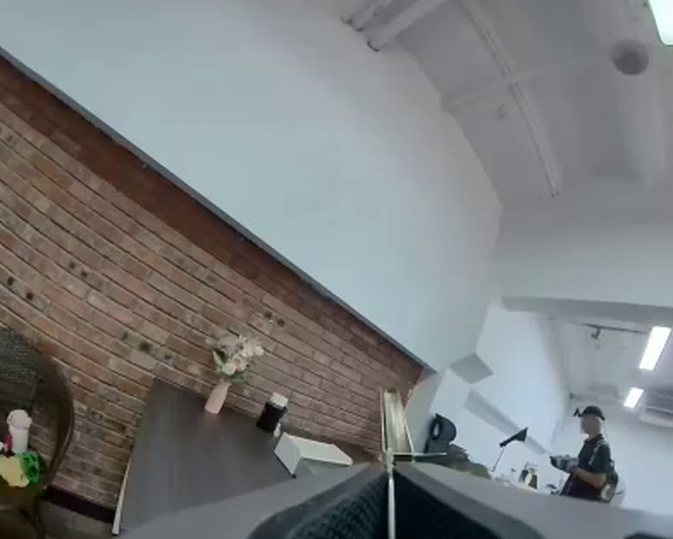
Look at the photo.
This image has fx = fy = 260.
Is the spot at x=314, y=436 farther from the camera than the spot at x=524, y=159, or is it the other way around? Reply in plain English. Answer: The spot at x=524, y=159 sits farther back.
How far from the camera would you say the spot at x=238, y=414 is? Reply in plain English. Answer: I'd say 98.2 cm.
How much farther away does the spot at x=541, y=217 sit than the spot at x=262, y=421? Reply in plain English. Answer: Looks like 84.8 cm.
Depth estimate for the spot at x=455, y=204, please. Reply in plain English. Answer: Roughly 172.6 cm.
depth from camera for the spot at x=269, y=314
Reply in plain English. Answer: Around 117.1 cm.
